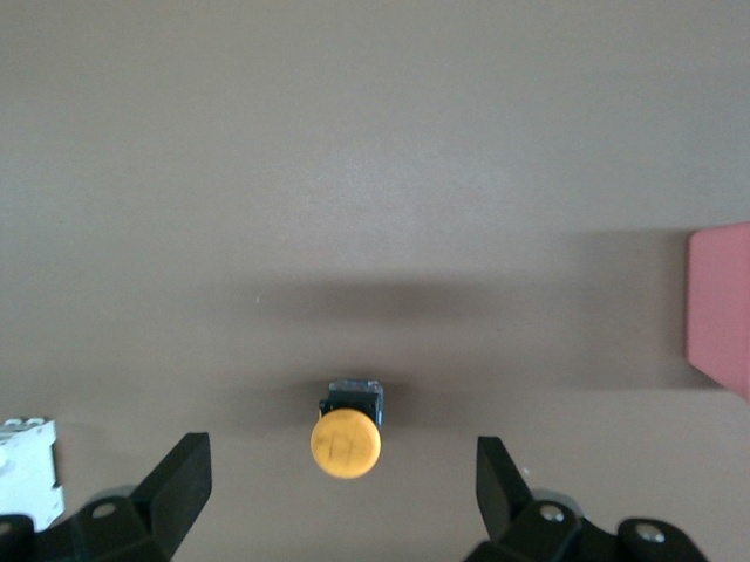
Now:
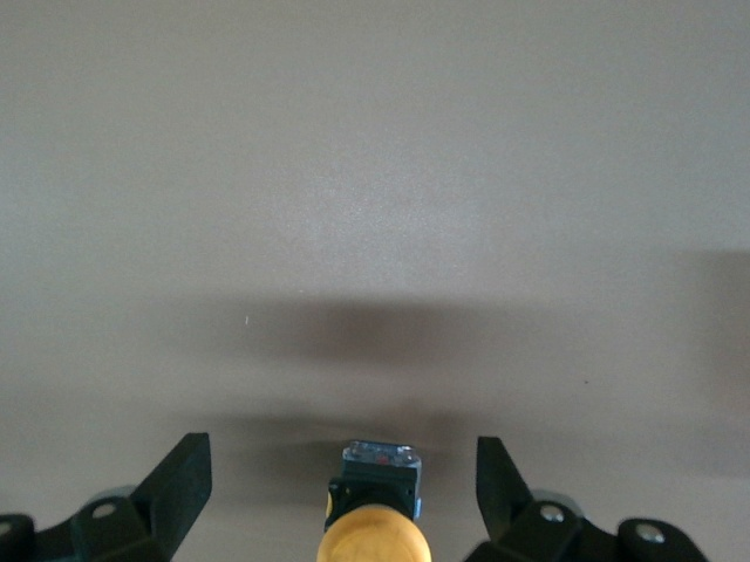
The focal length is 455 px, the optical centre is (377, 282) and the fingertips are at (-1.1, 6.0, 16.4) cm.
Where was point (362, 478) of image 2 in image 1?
[342, 399]
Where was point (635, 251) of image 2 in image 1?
[530, 236]
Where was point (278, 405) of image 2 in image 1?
[282, 357]
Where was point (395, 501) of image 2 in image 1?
[361, 409]
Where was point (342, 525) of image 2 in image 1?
[325, 419]
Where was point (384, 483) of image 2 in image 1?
[356, 401]
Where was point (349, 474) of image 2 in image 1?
[333, 397]
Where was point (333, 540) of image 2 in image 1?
[319, 429]
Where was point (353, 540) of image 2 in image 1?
[331, 427]
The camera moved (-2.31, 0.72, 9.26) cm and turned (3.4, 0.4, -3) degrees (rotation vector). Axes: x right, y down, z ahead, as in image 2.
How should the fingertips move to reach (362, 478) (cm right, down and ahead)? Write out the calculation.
In image 1: (342, 399)
Lens distortion: small
Without the rotation = (342, 399) rotated by (-3.4, -0.4, 3) degrees = (331, 426)
Disparity in y = 426 - 478 = -52 px
Pixels from centre = 426 - 282 = 144 px
Depth = (focal length * move down - pixels from centre * move ahead) / disparity = (455 * 0.72 - 144 * 9.26) / (-52) = (327.6 - 1333.44) / (-52) = -1005.84 / (-52) = 19.3 cm
Right of the camera = (x - centre x) * depth / focal length = (362 - 377) * 19.3 / 455 = -0.6 cm
Down from the camera = (y - centre y) * depth / focal length = (478 - 282) * 19.3 / 455 = 8.3 cm
From the fingertips = (right, down, depth) - fingertips = (-0.6, 8.3, 19.3) - (-1.1, 6.0, 16.4) = (0.5, 2.3, 2.9) cm
Would the fingertips close on that exact spot? no
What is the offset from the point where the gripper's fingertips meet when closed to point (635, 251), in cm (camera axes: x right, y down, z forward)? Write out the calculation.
In image 1: (530, 236)
Lens distortion: small
Without the rotation = (530, 236) rotated by (-3.4, -0.4, 3) degrees = (527, 271)
Disparity in x = 527 - 635 = -108 px
Pixels from centre = 527 - 377 = 150 px
Depth = (focal length * move right - pixels from centre * move ahead) / disparity = (455 * (-2.31) - 150 * 9.26) / (-108) = (-1051.05 - 1389) / (-108) = -2440.05 / (-108) = 22.6 cm
Right of the camera = (x - centre x) * depth / focal length = (635 - 377) * 22.6 / 455 = 12.8 cm
Down from the camera = (y - centre y) * depth / focal length = (251 - 282) * 22.6 / 455 = -1.5 cm
From the fingertips = (right, down, depth) - fingertips = (12.8, -1.5, 22.6) - (-1.1, 6.0, 16.4) = (13.9, -7.5, 6.2) cm
Would the fingertips close on that exact spot? no
